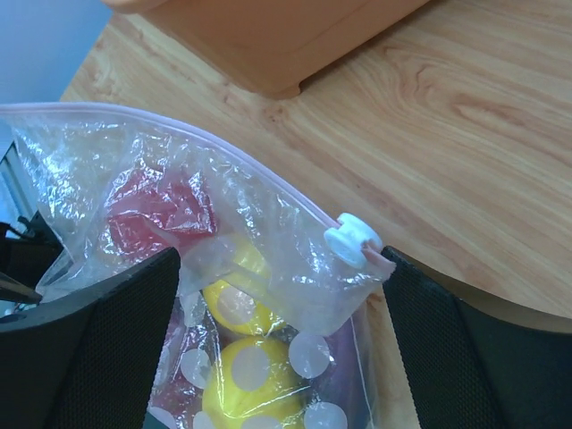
- pixel (409,158) camera range: 0.268 meters.
- pixel (464,54) z distance from camera: 0.266 meters.
- pixel (375,76) observed depth: 0.299 meters.
- camera proximity pixel (542,154) vs pixel (490,29): Pixel (542,154).
- pixel (348,131) depth (from camera): 0.300 meters.
- Distance (pixel (375,76), pixel (327,48)): 0.050 meters.
